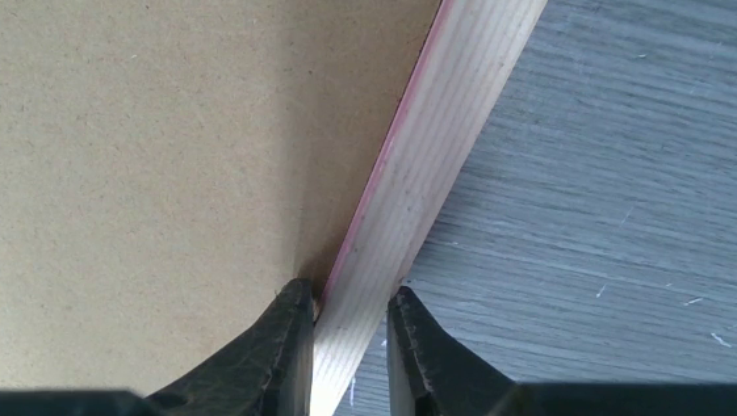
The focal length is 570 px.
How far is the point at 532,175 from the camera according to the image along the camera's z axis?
0.441 feet

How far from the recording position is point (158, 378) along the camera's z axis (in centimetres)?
17.5

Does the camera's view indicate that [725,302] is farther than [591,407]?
Yes

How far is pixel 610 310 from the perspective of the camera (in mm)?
155

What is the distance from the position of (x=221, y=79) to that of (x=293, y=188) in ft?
0.097

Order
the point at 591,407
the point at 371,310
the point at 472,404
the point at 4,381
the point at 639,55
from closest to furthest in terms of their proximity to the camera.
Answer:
the point at 591,407
the point at 472,404
the point at 639,55
the point at 371,310
the point at 4,381

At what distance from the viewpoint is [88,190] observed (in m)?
0.138

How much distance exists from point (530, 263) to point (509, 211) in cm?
1.7

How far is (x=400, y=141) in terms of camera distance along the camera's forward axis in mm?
120

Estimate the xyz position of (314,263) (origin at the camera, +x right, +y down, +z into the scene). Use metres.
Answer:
(-0.014, 0.014, 0.147)

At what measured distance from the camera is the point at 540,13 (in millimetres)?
115

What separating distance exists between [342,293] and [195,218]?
41 mm

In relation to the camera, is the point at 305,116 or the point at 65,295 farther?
the point at 65,295

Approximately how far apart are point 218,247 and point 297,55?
5.5 cm

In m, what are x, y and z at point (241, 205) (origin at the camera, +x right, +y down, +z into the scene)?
(-0.031, -0.001, 0.138)

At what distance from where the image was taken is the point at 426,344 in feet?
0.322

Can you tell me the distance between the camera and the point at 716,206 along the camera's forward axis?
0.445ft

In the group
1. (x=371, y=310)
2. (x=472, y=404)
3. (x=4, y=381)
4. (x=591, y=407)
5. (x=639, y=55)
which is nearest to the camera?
(x=591, y=407)

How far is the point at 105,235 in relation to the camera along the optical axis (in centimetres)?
14.5

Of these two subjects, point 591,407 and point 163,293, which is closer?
point 591,407

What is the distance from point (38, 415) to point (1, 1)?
111mm

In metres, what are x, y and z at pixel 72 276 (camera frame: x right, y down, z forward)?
(-0.081, 0.019, 0.153)

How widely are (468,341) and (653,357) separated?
0.178 ft
